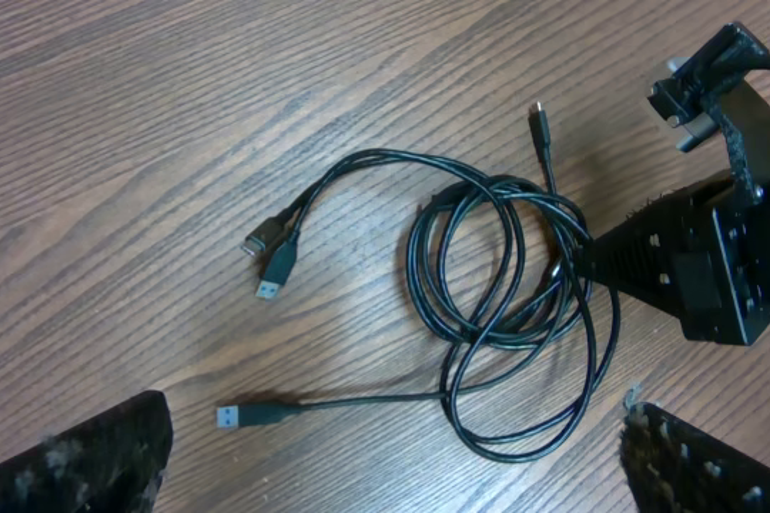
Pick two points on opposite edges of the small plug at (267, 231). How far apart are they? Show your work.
Physical size ≈ 2.6 cm
Opposite edges: (248, 251), (278, 221)
Apparent size = √((278 − 248)² + (251 − 221)²) = 42 px
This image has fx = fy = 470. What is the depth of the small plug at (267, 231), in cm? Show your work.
Depth = focal length × physical size ÷ apparent size = 470 × 2.6 ÷ 42 = 29.1 cm
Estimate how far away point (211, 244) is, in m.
0.285
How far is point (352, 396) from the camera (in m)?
0.297
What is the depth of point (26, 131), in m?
0.270
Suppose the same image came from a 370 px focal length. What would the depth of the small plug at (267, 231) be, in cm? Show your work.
Depth = focal length × physical size ÷ apparent size = 370 × 2.6 ÷ 42 = 22.9 cm
